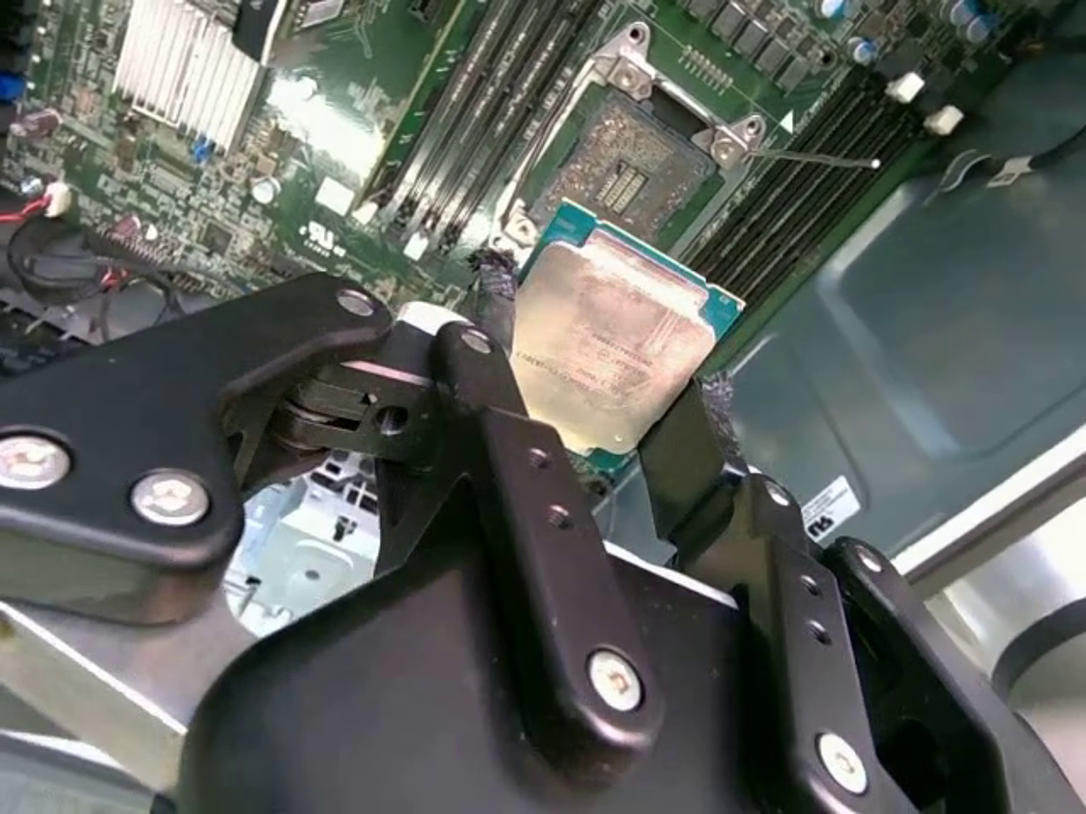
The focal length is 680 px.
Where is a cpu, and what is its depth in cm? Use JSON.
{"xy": [615, 340], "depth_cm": 14.1}
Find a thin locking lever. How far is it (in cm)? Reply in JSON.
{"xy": [832, 156], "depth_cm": 25.8}
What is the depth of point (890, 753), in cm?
9.3
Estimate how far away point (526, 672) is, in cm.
6.3
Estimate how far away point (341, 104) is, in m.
0.255
